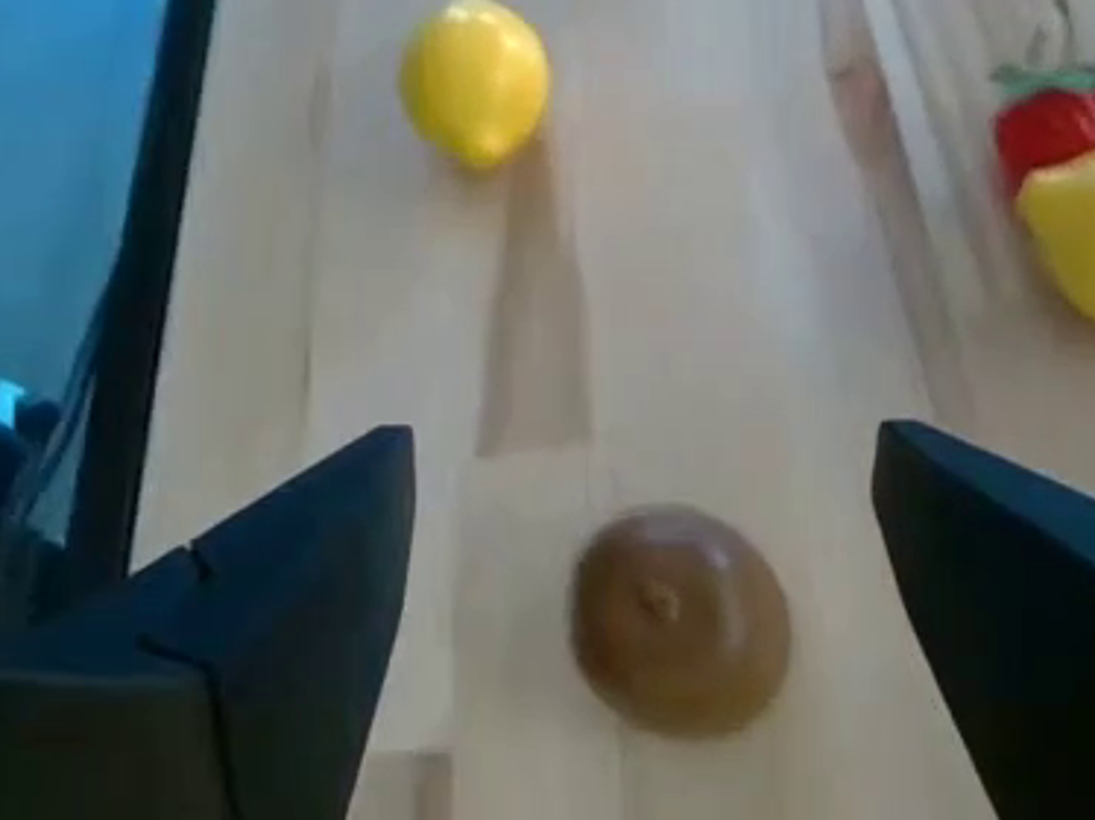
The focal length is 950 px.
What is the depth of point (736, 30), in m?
0.293
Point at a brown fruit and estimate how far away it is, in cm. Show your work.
Position in the image: (680, 604)
Edges: (680, 508), (680, 736)
Size in pixels = 736 - 508 = 228 px
True size ≈ 4.6 cm
Distance from the camera = focal length * true size / size in pixels = 950 * 4.6 / 228 = 19.2 cm
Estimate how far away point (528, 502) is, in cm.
24.0
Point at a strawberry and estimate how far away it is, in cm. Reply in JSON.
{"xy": [1070, 115], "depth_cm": 22.4}
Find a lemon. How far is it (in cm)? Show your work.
Position in the image: (472, 77)
Edges: (434, 145), (516, 17)
Size in pixels = sqrt((516 - 434)^2 + (145 - 17)^2) = 152 px
True size ≈ 4.5 cm
Distance from the camera = focal length * true size / size in pixels = 950 * 4.5 / 152 = 28.1 cm
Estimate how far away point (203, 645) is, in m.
0.059
